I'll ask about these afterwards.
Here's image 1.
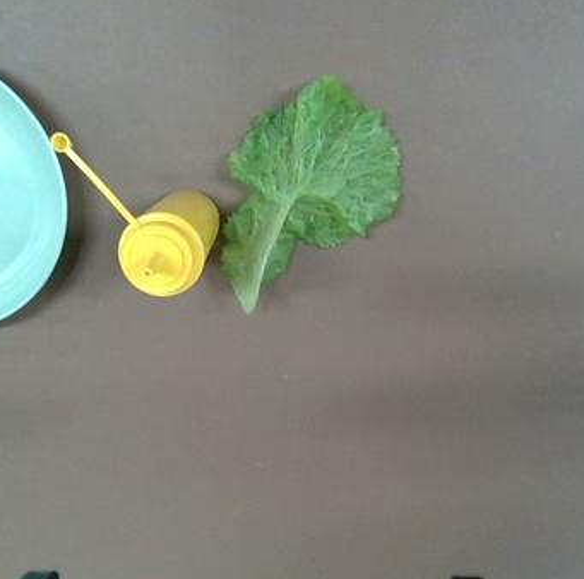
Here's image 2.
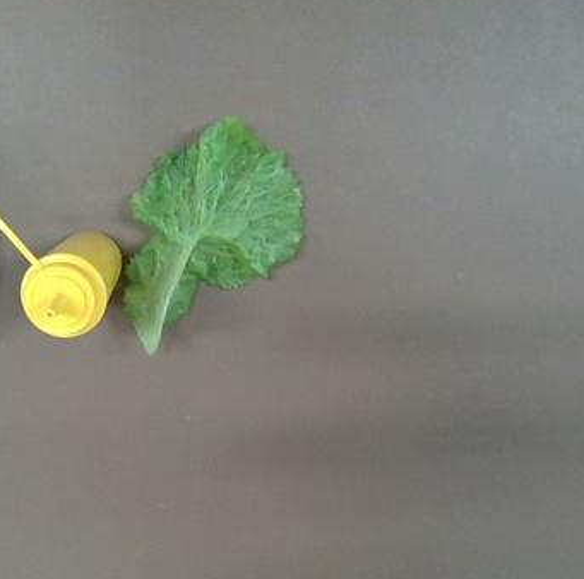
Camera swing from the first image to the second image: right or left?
right

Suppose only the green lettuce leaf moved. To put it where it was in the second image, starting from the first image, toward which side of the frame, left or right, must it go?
left

